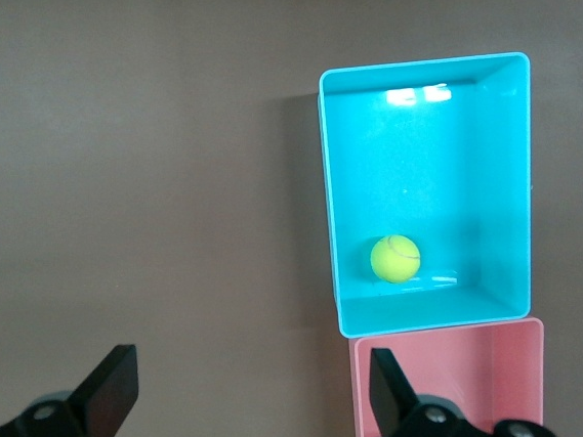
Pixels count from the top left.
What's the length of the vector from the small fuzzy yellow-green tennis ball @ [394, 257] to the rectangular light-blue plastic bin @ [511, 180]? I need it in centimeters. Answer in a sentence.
distance from the small fuzzy yellow-green tennis ball @ [394, 257] to the rectangular light-blue plastic bin @ [511, 180] is roughly 17.4 centimeters
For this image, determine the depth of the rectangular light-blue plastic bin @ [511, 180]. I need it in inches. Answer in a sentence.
Along the camera's viewing axis, the rectangular light-blue plastic bin @ [511, 180] is 19.7 inches out.
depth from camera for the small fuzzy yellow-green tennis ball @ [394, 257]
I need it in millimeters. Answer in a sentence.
In camera coordinates, the small fuzzy yellow-green tennis ball @ [394, 257] has a depth of 537 millimeters.
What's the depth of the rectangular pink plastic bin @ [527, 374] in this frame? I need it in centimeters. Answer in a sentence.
From the viewpoint of this photo, the rectangular pink plastic bin @ [527, 374] is 54.1 centimeters away.
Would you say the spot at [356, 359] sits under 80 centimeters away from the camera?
Yes.
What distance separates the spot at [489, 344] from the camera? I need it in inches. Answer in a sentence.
The distance from the camera to the spot at [489, 344] is 24.1 inches.
